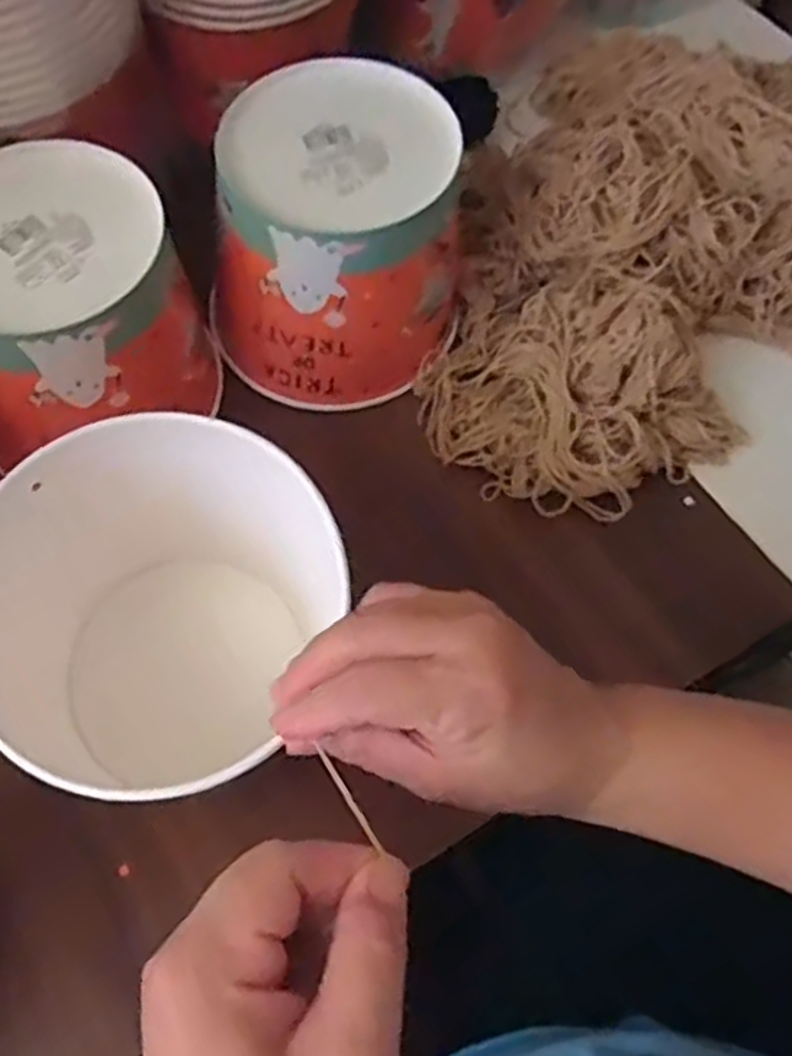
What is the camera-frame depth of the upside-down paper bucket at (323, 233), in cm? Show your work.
Edge pixels: (336, 56), (336, 411)
Actual size across the line of sight ≈ 21.0 cm
Size in the image = 411 − 56 = 355 px
Focal length ≈ 850 px
Distance = focal length × actual size ÷ size in the image = 850 × 21.0 ÷ 355 = 50.3 cm
